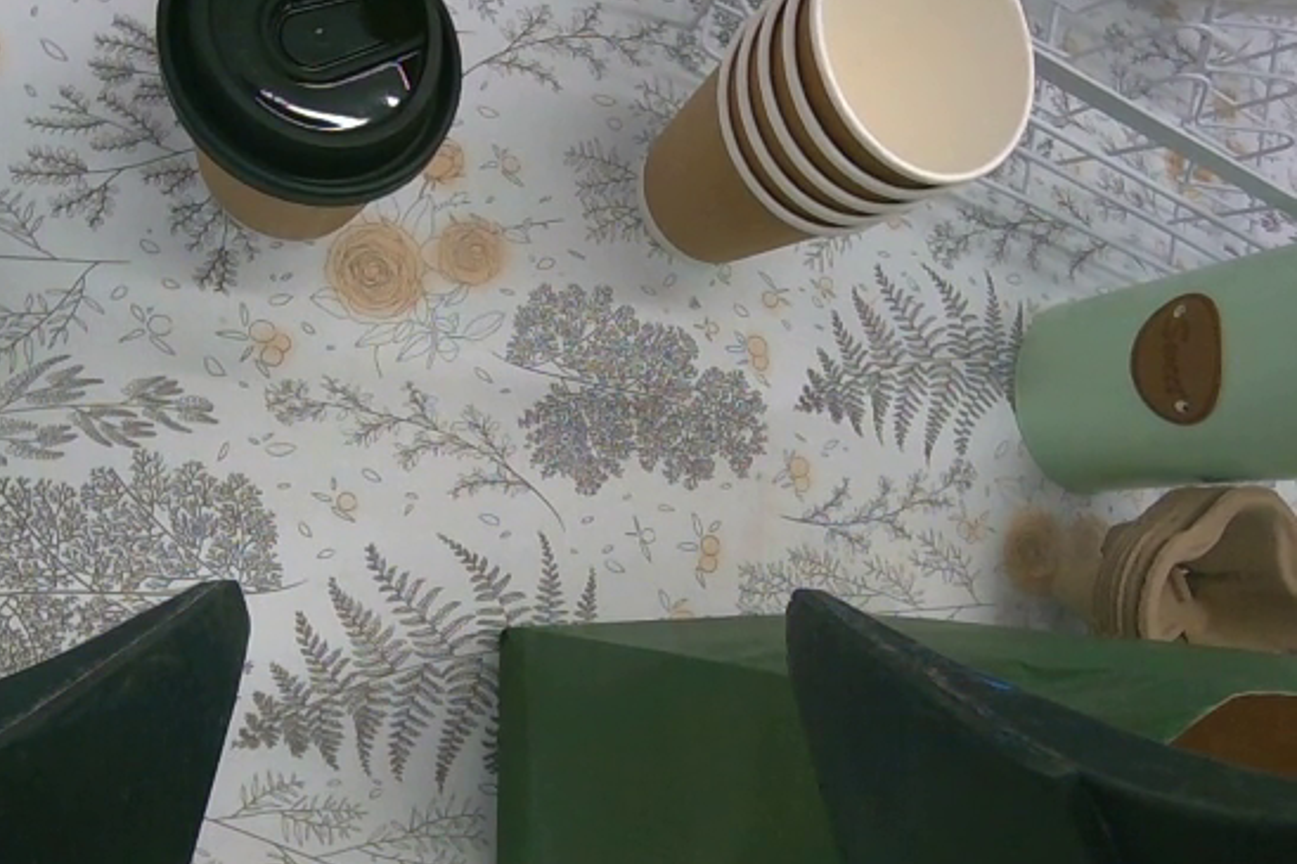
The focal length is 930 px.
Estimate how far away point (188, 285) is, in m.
0.345
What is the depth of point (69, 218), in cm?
33.2
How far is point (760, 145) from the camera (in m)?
0.313
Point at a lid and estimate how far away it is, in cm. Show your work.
Location: (311, 55)
Edges: (162, 61), (457, 61)
Apparent size = 457 - 162 = 295 px
True size ≈ 8.6 cm
Depth = focal length · true size / apparent size = 930 · 8.6 / 295 = 27.1 cm
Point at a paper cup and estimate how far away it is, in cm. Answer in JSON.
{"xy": [914, 27], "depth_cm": 29.0}
